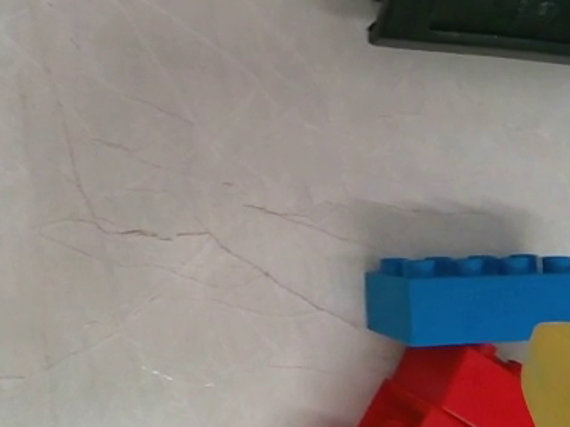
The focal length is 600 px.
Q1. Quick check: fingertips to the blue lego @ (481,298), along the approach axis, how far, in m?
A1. 0.067 m more.

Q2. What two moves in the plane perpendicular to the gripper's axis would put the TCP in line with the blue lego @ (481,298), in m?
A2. Shift 0.076 m to the right and 0.048 m down.

